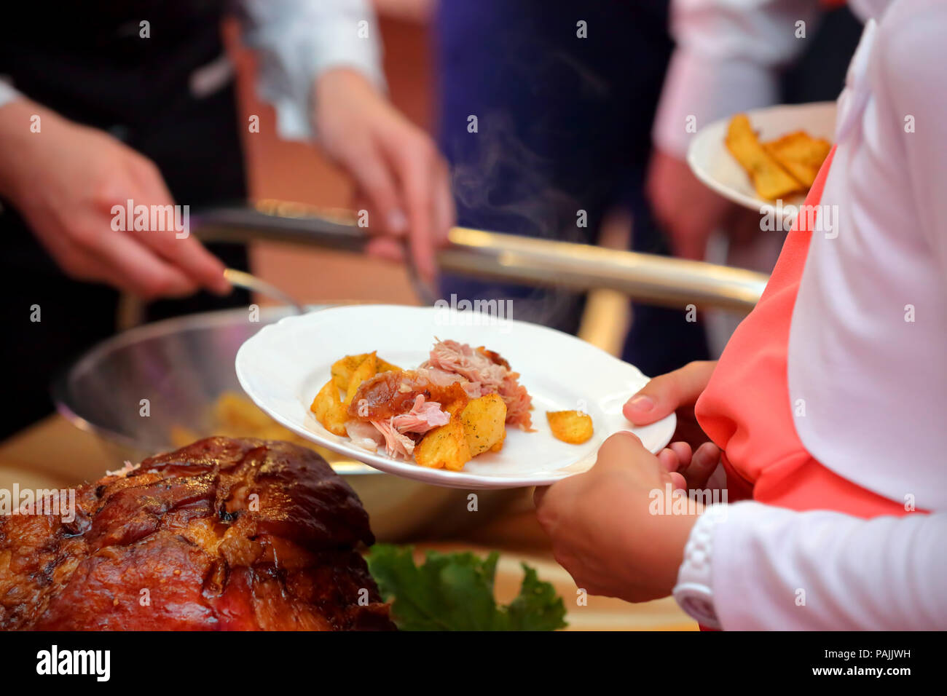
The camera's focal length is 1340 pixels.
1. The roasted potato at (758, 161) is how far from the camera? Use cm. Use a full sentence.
The distance between the lens and the roasted potato at (758, 161) is 85 centimetres.
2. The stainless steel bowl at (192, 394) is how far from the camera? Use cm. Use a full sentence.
The distance between the lens and the stainless steel bowl at (192, 394) is 106 centimetres.
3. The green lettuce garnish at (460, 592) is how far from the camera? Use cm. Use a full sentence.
The distance between the lens and the green lettuce garnish at (460, 592) is 79 centimetres.
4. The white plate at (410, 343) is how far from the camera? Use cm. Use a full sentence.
The distance between the lens and the white plate at (410, 343) is 77 centimetres.
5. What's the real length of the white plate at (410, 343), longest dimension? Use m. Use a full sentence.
Physically, the white plate at (410, 343) is about 0.25 metres in length.
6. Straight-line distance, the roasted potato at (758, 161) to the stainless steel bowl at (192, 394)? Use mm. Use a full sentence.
The estimated distance from the stainless steel bowl at (192, 394) to the roasted potato at (758, 161) is 479 millimetres.
